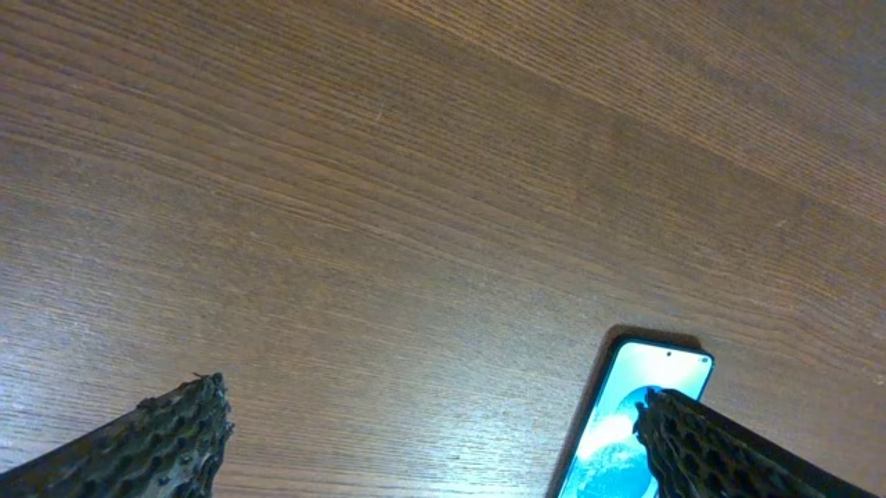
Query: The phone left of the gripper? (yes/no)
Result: no
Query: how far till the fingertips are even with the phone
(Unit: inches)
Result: 5.3
